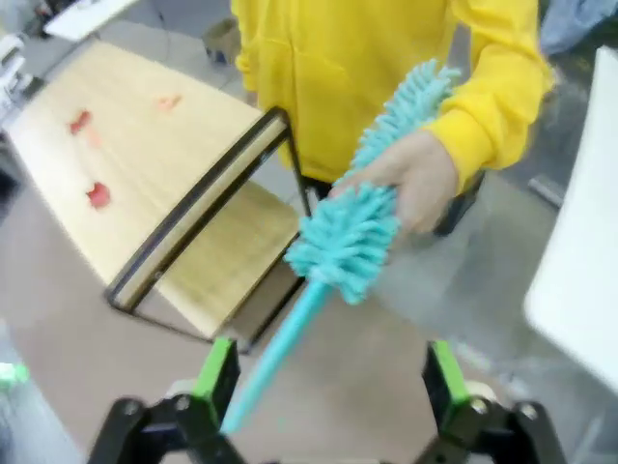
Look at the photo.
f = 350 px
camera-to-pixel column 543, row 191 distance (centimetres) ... 149.8
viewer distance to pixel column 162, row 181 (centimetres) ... 27.5
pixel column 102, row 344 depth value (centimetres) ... 57.3
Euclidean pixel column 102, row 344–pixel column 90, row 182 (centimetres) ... 42.9
